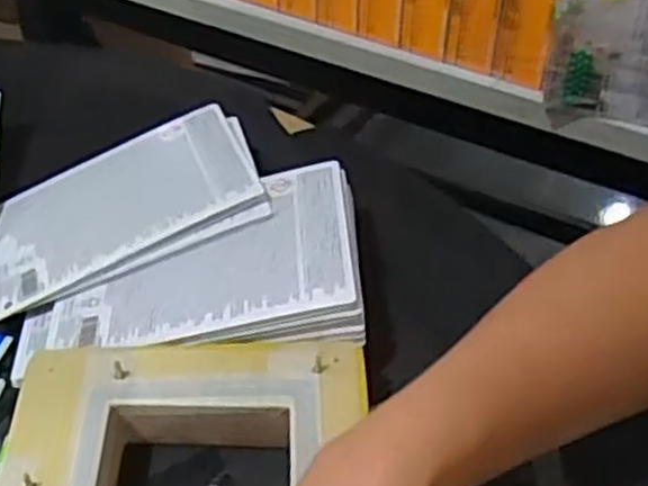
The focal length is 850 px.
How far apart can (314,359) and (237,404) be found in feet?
0.14

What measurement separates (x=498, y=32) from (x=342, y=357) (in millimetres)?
308

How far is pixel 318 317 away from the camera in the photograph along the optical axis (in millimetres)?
422

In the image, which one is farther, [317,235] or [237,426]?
[317,235]

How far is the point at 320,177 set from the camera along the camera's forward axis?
1.623ft

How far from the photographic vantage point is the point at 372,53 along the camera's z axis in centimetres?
67.9

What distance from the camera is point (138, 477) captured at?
41.2 cm

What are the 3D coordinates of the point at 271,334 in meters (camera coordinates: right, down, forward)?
(-0.027, 0.046, 0.422)

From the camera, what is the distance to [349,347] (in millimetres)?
419

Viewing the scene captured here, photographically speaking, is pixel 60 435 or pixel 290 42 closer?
pixel 60 435

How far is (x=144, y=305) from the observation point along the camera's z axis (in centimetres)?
45.1

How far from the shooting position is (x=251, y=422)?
408 millimetres

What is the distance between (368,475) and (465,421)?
0.122 ft

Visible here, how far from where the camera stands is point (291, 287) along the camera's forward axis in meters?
0.43

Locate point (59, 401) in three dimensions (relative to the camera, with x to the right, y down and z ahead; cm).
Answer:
(-12.7, 7.6, 40.0)

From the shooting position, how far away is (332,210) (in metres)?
0.47

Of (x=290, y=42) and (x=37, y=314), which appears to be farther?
(x=290, y=42)

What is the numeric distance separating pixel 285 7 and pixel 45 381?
1.390 feet

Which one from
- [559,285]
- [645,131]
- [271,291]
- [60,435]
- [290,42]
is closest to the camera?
[559,285]

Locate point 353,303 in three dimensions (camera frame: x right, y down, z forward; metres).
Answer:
(0.014, 0.030, 0.420)

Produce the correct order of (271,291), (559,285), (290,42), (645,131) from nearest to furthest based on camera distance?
(559,285), (271,291), (645,131), (290,42)

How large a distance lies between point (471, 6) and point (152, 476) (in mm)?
397

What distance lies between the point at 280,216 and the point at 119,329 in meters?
0.11
